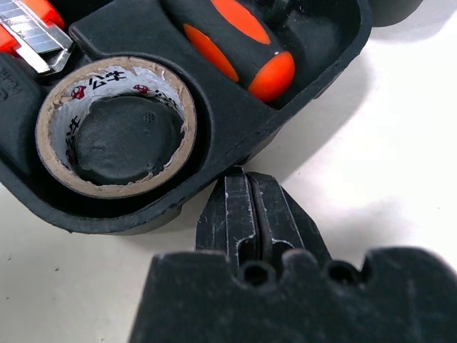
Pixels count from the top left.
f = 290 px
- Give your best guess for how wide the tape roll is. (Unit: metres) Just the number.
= 0.05
